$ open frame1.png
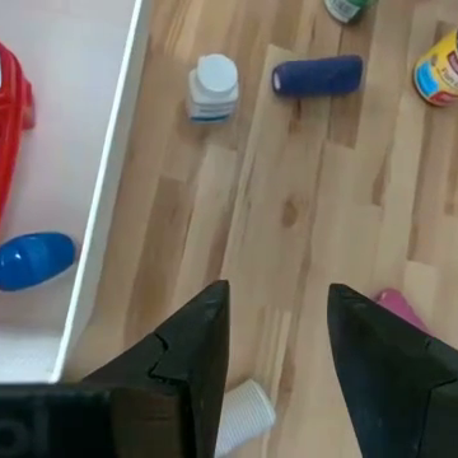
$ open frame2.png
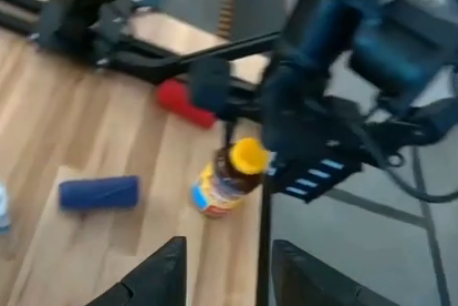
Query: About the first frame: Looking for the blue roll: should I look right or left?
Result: Right
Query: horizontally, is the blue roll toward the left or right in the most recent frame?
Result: Left
